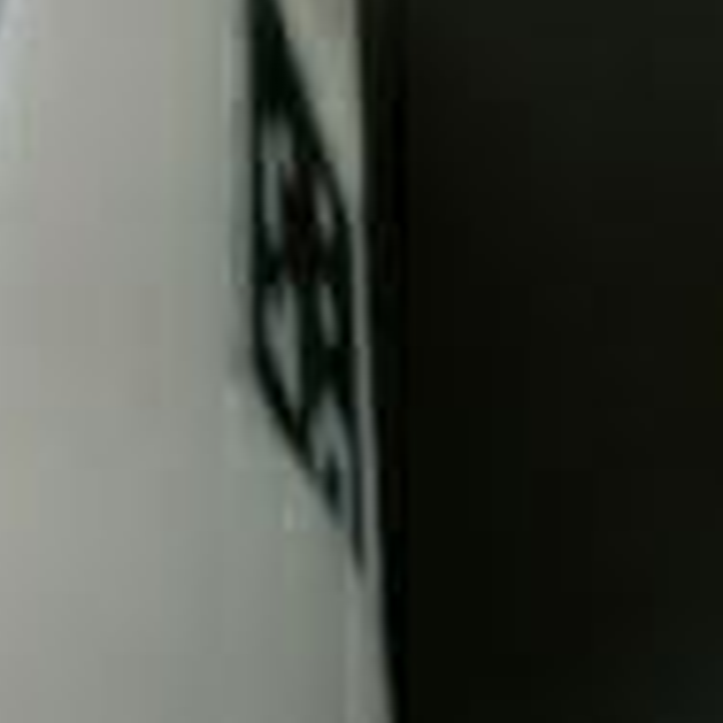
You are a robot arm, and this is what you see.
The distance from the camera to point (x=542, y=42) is five inches.
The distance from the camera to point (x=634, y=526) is five inches.
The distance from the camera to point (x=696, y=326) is five inches.
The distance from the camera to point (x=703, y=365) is five inches.
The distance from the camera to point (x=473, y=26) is five inches.
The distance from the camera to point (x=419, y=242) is five inches.
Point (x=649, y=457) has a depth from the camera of five inches.
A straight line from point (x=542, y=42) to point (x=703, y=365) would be one inch long.
